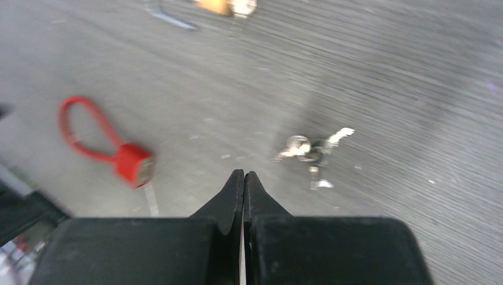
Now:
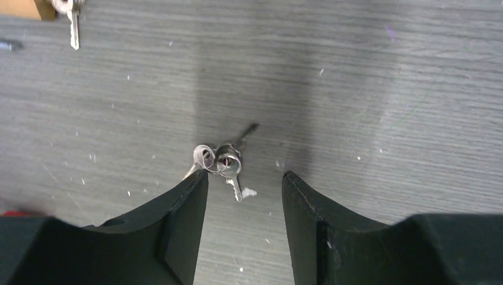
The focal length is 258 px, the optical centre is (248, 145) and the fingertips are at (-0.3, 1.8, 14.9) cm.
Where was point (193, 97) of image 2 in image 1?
[308, 95]
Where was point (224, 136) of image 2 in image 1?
[322, 132]
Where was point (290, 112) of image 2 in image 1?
[383, 128]
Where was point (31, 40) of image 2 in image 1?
[207, 27]
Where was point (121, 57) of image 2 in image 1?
[264, 53]
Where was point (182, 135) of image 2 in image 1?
[289, 122]
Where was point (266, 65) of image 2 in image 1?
[376, 86]
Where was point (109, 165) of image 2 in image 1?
[219, 130]
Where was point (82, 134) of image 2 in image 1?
[211, 101]
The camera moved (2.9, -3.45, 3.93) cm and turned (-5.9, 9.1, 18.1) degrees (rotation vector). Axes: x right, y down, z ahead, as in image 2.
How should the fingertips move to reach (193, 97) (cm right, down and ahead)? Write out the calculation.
Same point in image 1: (308, 95)
Lens distortion: small
With the camera's turn undone = (308, 95) rotated by (5.9, -9.1, -18.1) degrees = (245, 58)
Disparity in x = 245 - 193 = 52 px
Pixels from centre = 245 - 248 = -3 px
Depth = (focal length * move right - pixels from centre * move ahead) / disparity = (258 * 2.9 - (-3) * 3.93) / 52 = (748.2 - (-11.79)) / 52 = 759.99 / 52 = 14.6 cm
Right of the camera = (x - centre x) * depth / focal length = (193 - 248) * 14.6 / 258 = -3.1 cm
Down from the camera = (y - centre y) * depth / focal length = (97 - 145) * 14.6 / 258 = -2.7 cm
Offset = (right, down, depth) - fingertips = (-3.1, -2.7, 14.6) - (-0.3, 1.8, 14.9) = (-2.8, -4.5, -0.3) cm
Would the fingertips close on that exact spot? no
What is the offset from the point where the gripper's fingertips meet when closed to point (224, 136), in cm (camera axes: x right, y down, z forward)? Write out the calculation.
Same point in image 1: (322, 132)
Lens distortion: small
With the camera's turn undone = (322, 132) rotated by (5.9, -9.1, -18.1) degrees = (269, 91)
Disparity in x = 269 - 224 = 45 px
Pixels from centre = 269 - 248 = 21 px
Depth = (focal length * move right - pixels from centre * move ahead) / disparity = (258 * 2.9 - 21 * 3.93) / 45 = (748.2 - 82.53) / 45 = 665.67 / 45 = 14.8 cm
Right of the camera = (x - centre x) * depth / focal length = (224 - 248) * 14.8 / 258 = -1.4 cm
Down from the camera = (y - centre y) * depth / focal length = (136 - 145) * 14.8 / 258 = -0.5 cm
Offset = (right, down, depth) - fingertips = (-1.4, -0.5, 14.8) - (-0.3, 1.8, 14.9) = (-1.1, -2.3, -0.1) cm
Would the fingertips close on that exact spot? no
